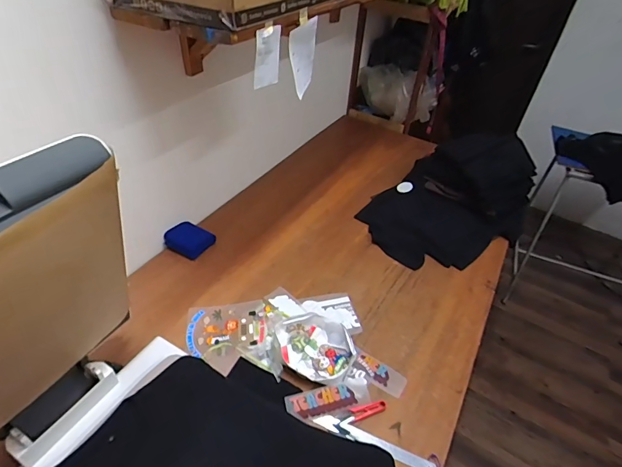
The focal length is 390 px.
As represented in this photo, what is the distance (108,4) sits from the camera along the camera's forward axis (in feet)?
2.421

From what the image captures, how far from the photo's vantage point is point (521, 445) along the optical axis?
1.655 meters

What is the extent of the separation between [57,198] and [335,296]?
0.740 meters

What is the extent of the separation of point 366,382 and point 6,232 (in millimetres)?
747

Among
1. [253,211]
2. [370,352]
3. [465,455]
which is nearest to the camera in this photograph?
[370,352]

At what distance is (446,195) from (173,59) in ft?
3.165

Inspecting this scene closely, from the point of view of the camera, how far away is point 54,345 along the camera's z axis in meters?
0.654

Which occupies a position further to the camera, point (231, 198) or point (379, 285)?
point (231, 198)

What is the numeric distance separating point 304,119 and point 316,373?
115.2 cm

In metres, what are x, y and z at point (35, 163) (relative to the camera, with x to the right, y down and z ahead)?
(-0.338, -0.085, 0.480)

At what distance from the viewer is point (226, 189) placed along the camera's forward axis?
1344 millimetres

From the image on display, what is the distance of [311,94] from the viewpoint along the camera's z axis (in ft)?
5.686

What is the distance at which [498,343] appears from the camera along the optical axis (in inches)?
79.20

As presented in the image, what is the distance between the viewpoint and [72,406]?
728 millimetres

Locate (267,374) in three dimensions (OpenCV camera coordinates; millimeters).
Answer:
(-100, 325, 903)

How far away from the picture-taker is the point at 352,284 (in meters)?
1.148

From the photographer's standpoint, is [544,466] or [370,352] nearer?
[370,352]

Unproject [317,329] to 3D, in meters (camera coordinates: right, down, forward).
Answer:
(0.016, 0.242, 0.990)

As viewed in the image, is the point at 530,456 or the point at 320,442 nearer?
the point at 320,442

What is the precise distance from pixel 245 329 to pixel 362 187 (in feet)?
2.558

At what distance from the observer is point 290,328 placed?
97.8 centimetres

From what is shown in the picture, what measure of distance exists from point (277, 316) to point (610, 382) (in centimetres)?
197.4

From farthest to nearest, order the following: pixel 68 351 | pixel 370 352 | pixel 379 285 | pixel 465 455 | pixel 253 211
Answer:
pixel 465 455
pixel 253 211
pixel 379 285
pixel 370 352
pixel 68 351
